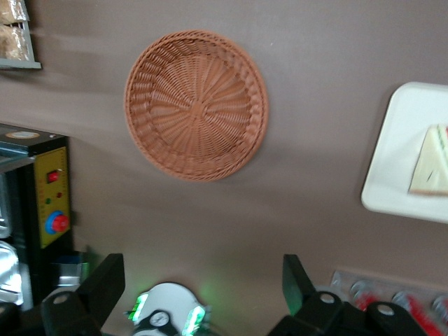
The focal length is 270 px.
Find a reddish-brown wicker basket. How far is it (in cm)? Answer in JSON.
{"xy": [197, 104], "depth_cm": 57.3}
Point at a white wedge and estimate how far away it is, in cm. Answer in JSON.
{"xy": [430, 163], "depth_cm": 54.9}
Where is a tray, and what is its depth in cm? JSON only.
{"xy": [399, 150], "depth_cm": 55.2}
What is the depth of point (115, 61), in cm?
58.5
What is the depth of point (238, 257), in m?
0.692
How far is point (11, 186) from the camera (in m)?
0.559
